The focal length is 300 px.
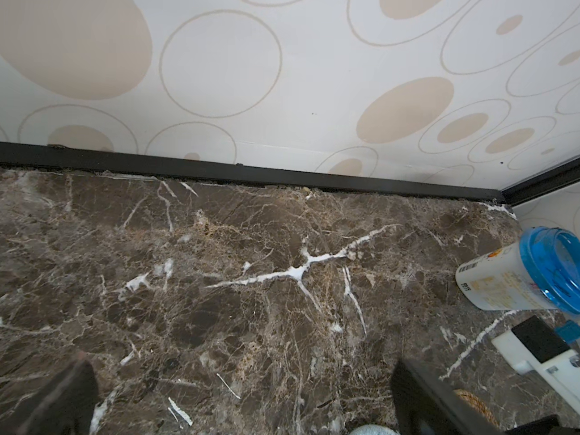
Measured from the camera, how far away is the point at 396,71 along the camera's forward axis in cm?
30.3

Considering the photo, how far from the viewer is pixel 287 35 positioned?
0.23m

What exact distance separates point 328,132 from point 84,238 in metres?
0.28

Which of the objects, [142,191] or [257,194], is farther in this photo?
[257,194]

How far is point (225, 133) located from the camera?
316 mm

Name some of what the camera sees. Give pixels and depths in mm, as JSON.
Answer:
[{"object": "blue lid", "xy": [560, 271], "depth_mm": 375}]

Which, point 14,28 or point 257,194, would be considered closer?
point 14,28

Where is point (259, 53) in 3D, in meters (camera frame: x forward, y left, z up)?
(0.242, 0.027, 0.127)

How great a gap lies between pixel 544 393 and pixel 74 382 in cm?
57.7

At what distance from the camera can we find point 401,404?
0.10 meters

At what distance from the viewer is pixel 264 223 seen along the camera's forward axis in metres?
0.33

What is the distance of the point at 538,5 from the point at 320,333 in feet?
1.06

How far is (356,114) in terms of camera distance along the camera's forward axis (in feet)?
1.14

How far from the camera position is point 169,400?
22.5 centimetres

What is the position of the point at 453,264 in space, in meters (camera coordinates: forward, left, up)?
(0.472, -0.227, -0.062)

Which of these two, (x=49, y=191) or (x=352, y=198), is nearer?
(x=49, y=191)

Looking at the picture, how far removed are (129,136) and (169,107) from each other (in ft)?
0.18

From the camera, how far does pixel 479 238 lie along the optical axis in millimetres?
532
